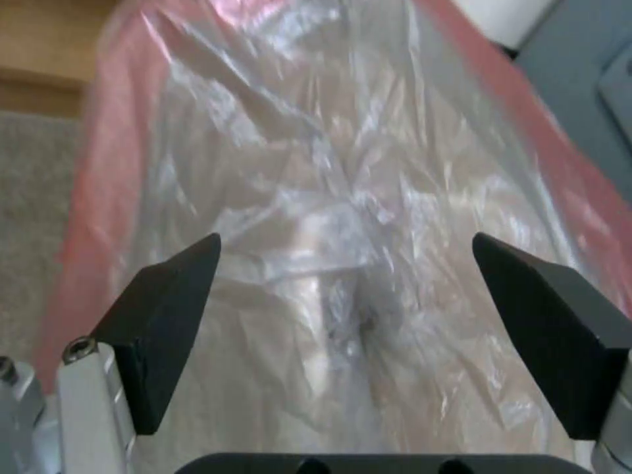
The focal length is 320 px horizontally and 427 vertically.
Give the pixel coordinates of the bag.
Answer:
(343,185)

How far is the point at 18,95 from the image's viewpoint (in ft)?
1.256

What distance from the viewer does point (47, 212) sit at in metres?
0.373

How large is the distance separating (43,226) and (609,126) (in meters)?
1.048

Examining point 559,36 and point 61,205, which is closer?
point 61,205

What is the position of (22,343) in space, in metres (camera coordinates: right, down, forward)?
(-0.301, 0.082, 0.328)

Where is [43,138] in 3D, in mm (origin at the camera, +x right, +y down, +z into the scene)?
(-337, -91, 395)

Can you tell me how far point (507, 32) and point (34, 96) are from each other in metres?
1.031

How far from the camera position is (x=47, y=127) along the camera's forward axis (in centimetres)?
40.1

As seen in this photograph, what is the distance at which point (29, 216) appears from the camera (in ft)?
1.198

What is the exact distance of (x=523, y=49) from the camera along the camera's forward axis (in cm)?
91.6

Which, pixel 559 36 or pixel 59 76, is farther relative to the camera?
pixel 559 36

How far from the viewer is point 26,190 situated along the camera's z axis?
372 mm

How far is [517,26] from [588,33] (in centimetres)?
15.7

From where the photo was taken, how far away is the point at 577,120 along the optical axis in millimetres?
777

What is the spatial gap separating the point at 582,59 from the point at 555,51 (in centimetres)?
7.5

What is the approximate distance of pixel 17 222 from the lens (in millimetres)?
359

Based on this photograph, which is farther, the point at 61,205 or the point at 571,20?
the point at 571,20
